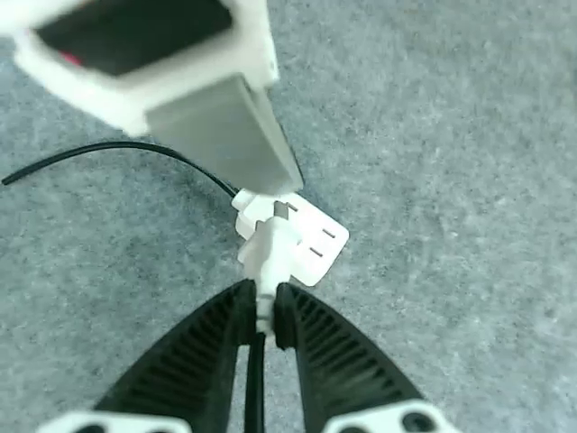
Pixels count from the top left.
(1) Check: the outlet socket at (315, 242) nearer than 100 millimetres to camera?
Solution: No.
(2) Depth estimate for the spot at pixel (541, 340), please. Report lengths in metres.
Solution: Roughly 0.207 metres.
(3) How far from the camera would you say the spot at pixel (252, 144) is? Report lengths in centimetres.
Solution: Roughly 10.3 centimetres.
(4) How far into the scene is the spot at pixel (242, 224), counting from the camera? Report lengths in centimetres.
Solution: Roughly 19.2 centimetres.
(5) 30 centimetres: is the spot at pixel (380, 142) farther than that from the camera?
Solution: No.
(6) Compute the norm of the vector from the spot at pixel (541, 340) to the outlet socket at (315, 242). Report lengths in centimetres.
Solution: Roughly 12.8 centimetres.
